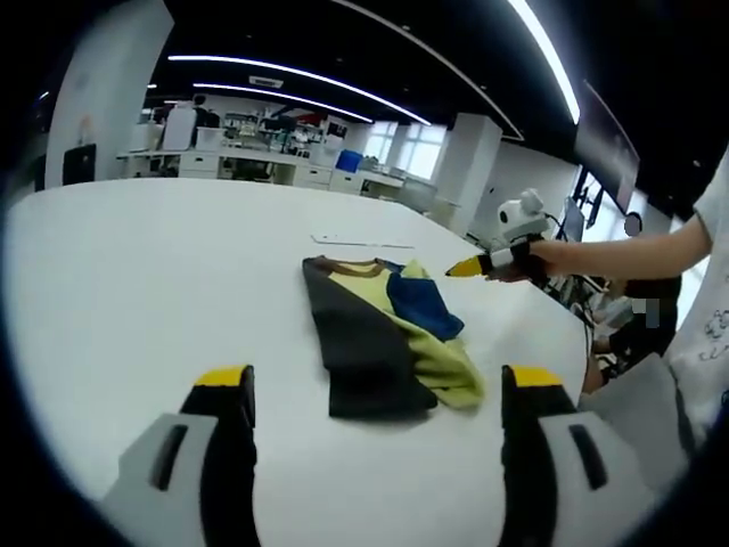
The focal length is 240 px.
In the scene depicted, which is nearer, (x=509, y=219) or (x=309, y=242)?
(x=509, y=219)

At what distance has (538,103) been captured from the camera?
243.1cm

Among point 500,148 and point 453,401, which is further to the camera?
point 500,148

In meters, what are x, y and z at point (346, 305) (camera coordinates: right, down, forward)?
(-0.033, 0.046, 0.280)

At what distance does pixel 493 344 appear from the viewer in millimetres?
361

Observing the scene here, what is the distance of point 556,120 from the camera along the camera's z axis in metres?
2.579

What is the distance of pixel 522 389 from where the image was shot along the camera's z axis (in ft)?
0.256

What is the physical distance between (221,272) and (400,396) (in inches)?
11.95

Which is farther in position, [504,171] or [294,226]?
[504,171]

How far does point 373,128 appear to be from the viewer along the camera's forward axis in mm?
6408

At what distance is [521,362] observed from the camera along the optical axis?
329 millimetres

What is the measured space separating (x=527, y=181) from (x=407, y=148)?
10.788 feet

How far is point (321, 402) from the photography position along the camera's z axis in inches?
7.70

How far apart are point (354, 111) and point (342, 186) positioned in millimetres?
4932

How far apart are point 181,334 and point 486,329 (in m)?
0.469

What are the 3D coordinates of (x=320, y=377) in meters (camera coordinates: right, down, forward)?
(-0.056, 0.112, 0.222)

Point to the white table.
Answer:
[137,285]

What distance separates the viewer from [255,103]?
470.9cm
